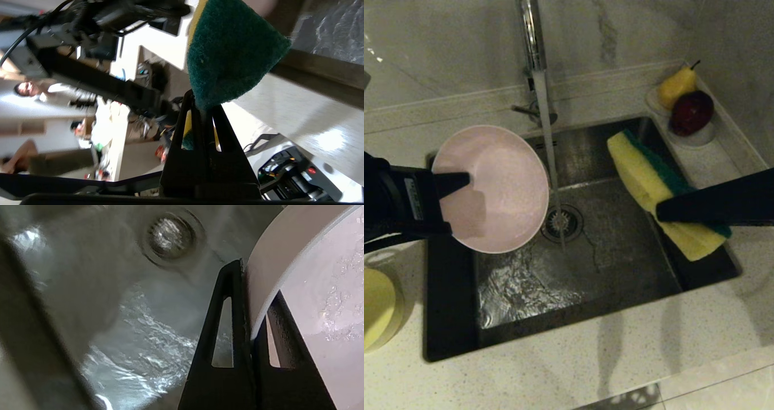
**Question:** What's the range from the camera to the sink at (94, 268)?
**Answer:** Approx. 52.7 cm

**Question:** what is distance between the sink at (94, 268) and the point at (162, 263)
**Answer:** Approx. 11.0 cm

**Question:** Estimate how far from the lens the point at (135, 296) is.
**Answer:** Approx. 52.7 cm

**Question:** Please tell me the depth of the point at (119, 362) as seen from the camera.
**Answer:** Approx. 49.9 cm

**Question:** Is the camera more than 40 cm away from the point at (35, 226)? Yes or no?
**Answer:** Yes

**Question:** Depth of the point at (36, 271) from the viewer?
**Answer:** Approx. 50.6 cm

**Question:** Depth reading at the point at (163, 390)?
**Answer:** Approx. 50.1 cm

